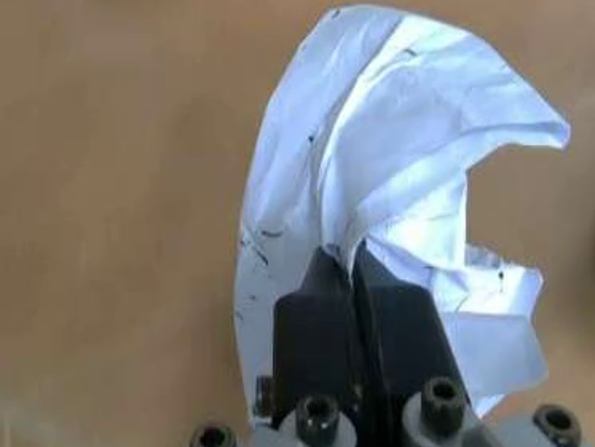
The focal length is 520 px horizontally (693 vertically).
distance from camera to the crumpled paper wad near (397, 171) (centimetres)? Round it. Around 13 centimetres
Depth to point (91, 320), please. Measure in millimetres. Around 251 millimetres
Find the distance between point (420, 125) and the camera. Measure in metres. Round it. Around 0.14 metres
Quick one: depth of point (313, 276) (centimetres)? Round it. Around 12 centimetres
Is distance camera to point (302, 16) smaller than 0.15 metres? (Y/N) N
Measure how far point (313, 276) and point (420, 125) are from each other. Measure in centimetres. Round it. Around 4 centimetres
